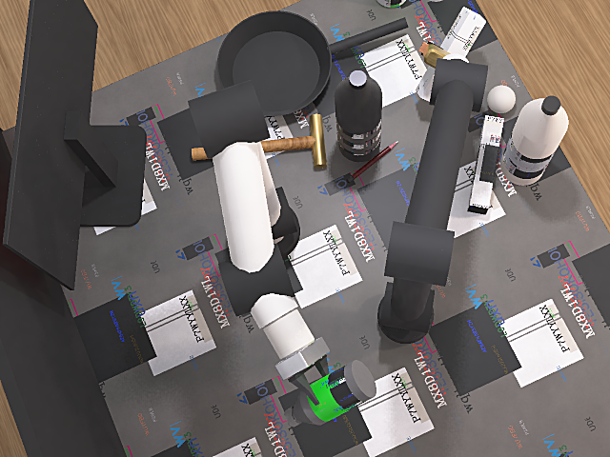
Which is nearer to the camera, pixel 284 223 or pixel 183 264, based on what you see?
pixel 284 223

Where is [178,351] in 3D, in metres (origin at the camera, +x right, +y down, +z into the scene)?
(-0.248, 0.242, 1.831)

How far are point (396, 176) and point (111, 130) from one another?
605 millimetres

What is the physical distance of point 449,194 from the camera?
1.413 metres

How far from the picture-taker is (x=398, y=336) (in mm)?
1777

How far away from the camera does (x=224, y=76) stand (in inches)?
76.84

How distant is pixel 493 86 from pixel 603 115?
852mm

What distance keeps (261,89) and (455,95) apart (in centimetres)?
53.5

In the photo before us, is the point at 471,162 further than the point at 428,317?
Yes

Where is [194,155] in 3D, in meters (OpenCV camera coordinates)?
(-0.226, -0.150, 1.915)

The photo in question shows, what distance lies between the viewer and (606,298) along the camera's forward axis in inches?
71.11

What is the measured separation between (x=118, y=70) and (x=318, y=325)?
4.290 ft

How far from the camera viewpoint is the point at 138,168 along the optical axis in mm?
1929

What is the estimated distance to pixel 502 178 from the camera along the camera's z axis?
188.5cm

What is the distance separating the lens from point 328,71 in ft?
6.323

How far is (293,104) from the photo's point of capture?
1953 millimetres

